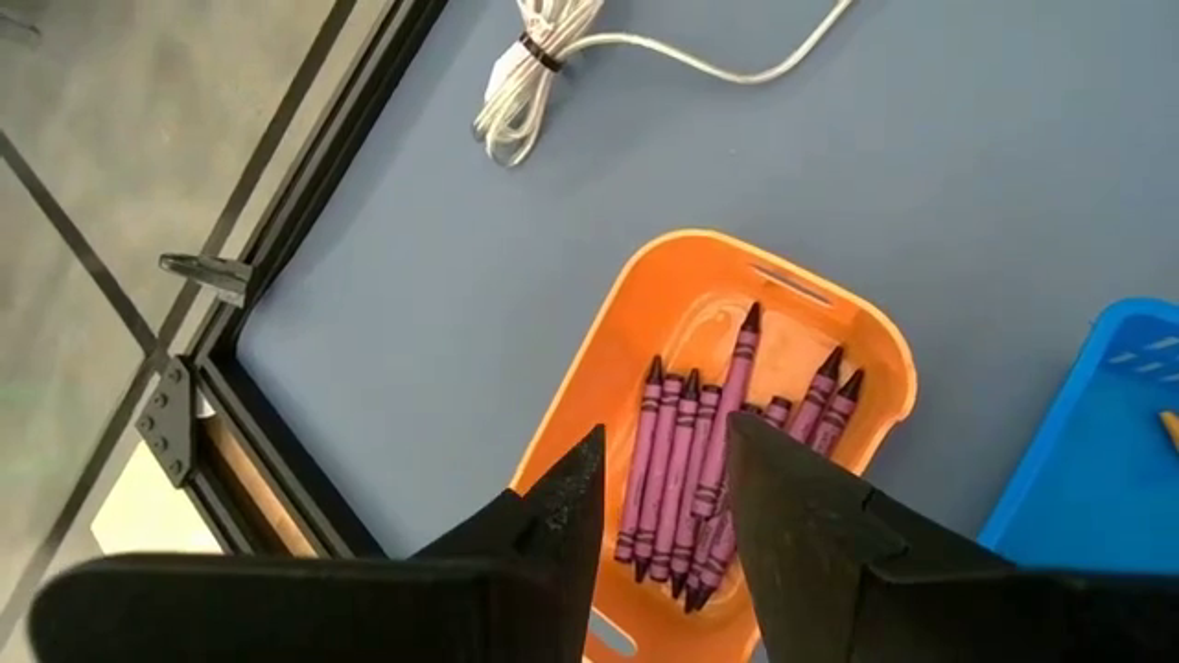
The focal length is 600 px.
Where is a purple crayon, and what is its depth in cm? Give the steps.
Location: (706, 500)
Edges: (702, 516), (756, 302)
Span in the image = √((756 - 702)² + (516 - 302)²) = 221 px
Physical span ≈ 9.1 cm
Distance from the camera = focal length · physical span / span in the image = 600 · 9.1 / 221 = 24.7 cm
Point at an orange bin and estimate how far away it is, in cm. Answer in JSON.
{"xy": [689, 284], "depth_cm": 24.2}
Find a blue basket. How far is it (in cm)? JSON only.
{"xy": [1087, 509], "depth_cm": 20.2}
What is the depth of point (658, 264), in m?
0.22
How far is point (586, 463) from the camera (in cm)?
8.2
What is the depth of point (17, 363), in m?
1.92
